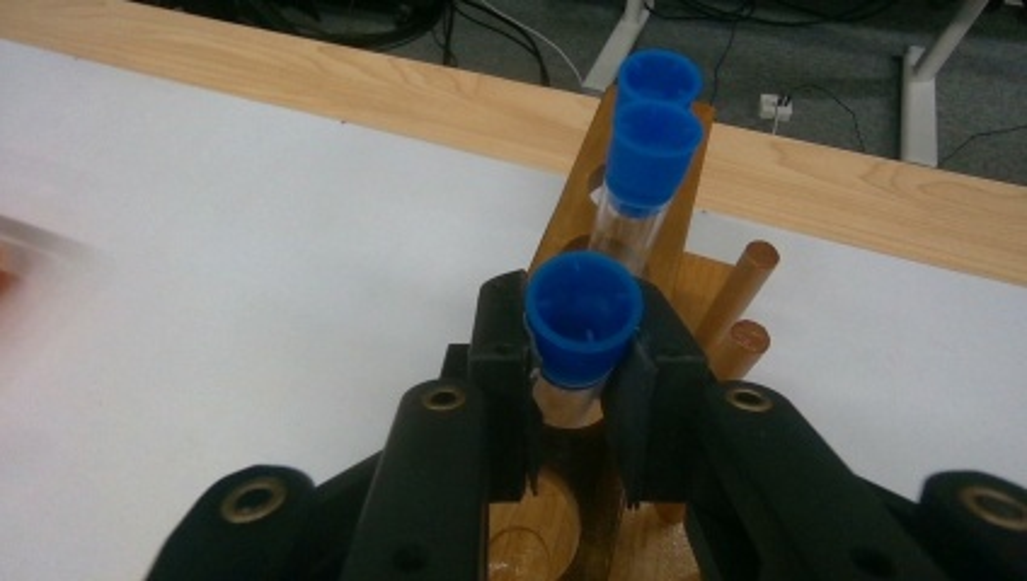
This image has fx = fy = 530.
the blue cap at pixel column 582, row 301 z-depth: 8.7 cm.
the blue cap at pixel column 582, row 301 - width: 1.8 cm.
